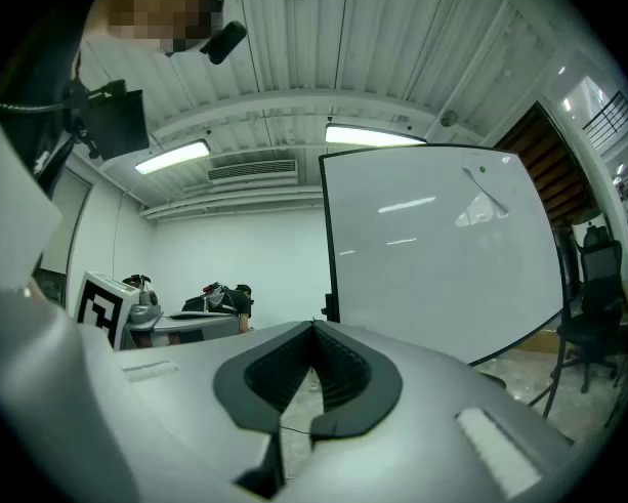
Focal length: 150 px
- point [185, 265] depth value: 8.5 feet.
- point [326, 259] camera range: 8.8 feet.
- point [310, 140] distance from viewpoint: 5.6 feet.
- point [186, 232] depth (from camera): 8.9 feet.
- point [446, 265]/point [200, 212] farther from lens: Point [200, 212].
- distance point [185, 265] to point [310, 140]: 10.5 feet.
